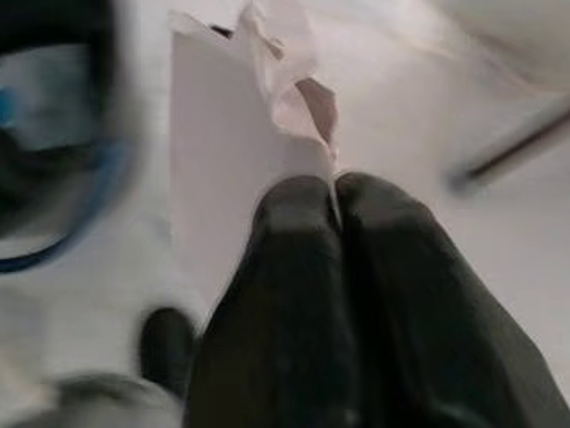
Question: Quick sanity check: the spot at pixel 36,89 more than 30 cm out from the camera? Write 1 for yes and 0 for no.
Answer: 1

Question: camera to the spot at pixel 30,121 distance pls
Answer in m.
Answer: 0.651 m

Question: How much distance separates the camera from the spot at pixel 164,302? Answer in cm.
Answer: 67.9 cm

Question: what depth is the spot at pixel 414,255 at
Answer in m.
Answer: 0.068 m

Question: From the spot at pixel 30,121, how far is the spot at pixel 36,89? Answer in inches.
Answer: 1.3 in

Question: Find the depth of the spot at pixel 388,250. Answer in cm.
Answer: 6.9 cm

